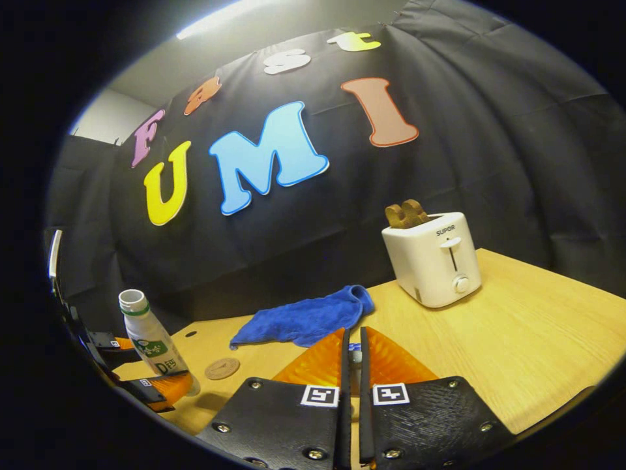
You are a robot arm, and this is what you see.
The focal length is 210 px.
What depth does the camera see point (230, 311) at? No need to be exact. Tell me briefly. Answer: Around 617 millimetres.
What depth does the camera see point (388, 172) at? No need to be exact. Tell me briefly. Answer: Around 490 millimetres.
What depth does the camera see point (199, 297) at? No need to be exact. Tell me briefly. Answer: Around 629 millimetres.
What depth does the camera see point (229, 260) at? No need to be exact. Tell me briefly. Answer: Around 573 millimetres.
